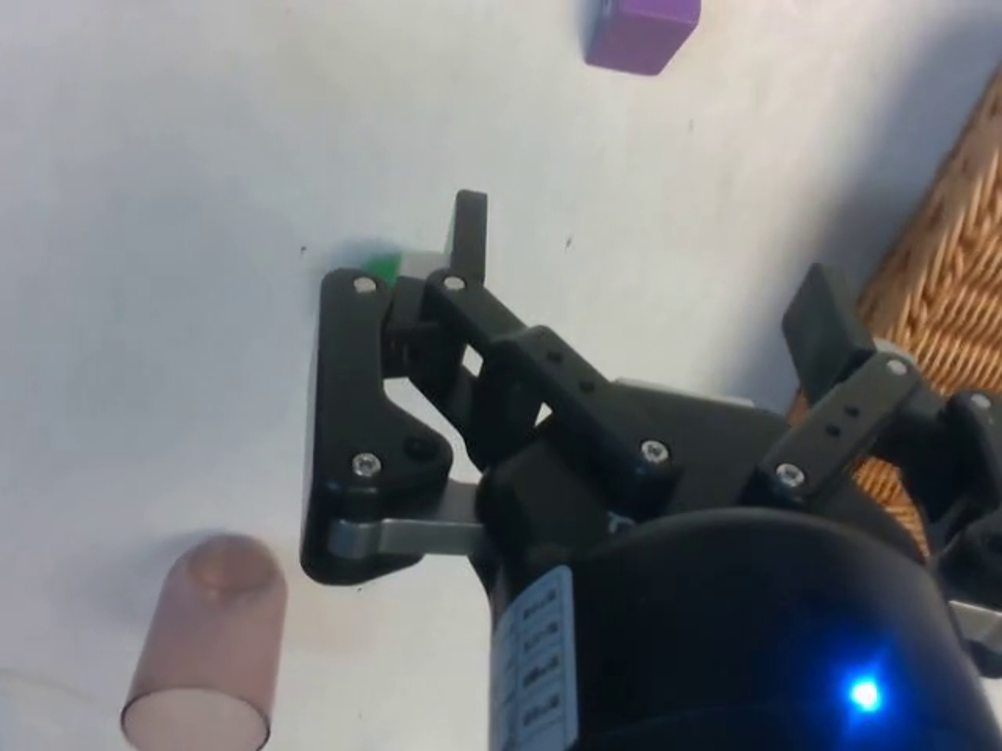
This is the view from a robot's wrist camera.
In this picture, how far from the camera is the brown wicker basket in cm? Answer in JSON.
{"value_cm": 35.8}
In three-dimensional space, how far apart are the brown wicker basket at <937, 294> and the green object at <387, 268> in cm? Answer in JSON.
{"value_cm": 21.2}
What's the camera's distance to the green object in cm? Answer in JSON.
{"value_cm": 39.0}
